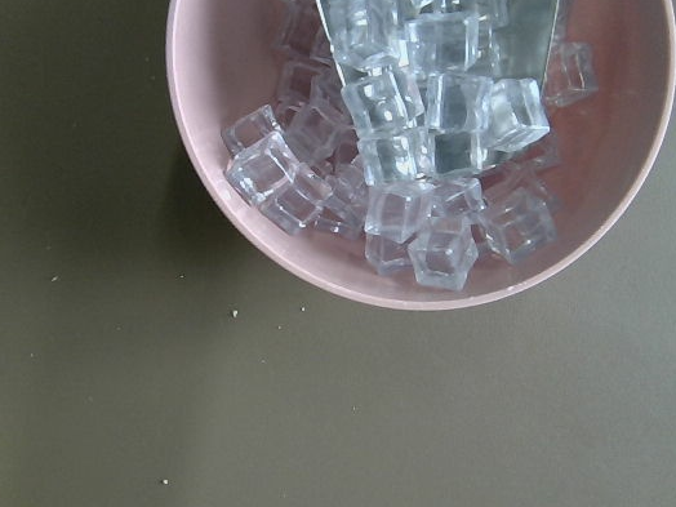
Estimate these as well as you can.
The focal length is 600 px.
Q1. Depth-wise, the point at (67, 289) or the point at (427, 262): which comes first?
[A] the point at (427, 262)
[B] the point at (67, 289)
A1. [A]

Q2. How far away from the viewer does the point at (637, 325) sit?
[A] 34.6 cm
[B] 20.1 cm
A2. [A]

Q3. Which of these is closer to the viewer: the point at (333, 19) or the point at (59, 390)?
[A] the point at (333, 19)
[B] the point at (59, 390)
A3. [A]

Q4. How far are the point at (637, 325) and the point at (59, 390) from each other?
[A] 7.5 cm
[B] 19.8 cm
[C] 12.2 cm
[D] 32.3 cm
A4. [D]

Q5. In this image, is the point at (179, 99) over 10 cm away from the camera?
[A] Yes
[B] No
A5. [A]

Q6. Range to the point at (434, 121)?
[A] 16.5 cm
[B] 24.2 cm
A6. [B]

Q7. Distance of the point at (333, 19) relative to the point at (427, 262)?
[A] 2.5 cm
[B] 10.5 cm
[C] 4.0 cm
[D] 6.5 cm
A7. [B]

